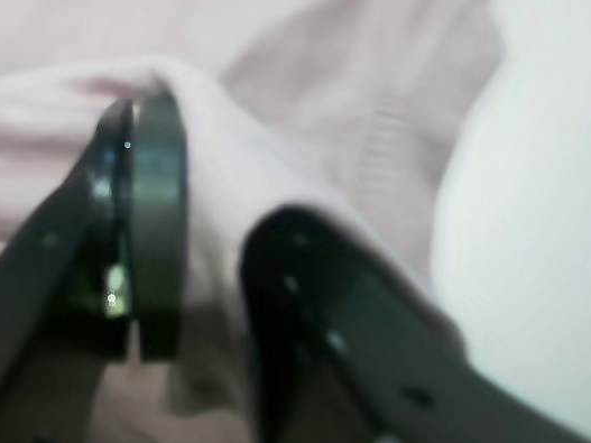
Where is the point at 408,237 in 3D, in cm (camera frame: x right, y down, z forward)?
(3.9, 0.5, 22.9)

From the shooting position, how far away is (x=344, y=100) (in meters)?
0.227

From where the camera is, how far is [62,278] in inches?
2.90

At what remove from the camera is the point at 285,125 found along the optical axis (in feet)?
0.720

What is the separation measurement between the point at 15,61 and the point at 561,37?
0.209 meters

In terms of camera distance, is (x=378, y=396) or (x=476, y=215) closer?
(x=378, y=396)

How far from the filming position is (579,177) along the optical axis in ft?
0.823

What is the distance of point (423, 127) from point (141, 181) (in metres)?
0.160

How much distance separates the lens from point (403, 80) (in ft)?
0.762

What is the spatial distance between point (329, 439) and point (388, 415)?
1.3 centimetres

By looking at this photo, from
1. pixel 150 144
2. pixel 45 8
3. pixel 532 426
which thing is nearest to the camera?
pixel 532 426

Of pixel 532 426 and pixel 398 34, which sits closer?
pixel 532 426

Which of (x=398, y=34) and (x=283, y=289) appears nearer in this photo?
(x=283, y=289)

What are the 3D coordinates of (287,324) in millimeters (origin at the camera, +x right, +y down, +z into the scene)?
(-1, 13, 79)

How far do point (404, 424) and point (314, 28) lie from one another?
0.188 meters

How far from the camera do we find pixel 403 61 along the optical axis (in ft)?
0.767

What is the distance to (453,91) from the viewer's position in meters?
0.238

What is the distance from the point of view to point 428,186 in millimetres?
232

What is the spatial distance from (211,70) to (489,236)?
11.9 cm

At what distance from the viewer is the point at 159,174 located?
92 millimetres

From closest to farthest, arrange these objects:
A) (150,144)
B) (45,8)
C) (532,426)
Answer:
(532,426), (150,144), (45,8)

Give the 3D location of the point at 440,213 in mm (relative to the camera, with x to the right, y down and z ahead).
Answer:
(51, -3, 233)

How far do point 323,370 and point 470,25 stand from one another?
0.207 m
